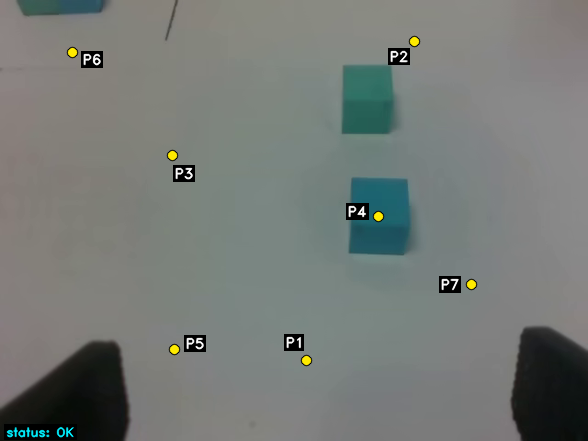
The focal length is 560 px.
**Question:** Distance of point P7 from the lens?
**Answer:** about 386 mm

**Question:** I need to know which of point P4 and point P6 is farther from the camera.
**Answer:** point P6

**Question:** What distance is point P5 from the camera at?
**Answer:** about 363 mm

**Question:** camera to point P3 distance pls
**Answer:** about 464 mm

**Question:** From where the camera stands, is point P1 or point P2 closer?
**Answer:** point P1

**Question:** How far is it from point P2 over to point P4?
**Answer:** about 245 mm

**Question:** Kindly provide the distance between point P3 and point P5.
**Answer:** about 172 mm

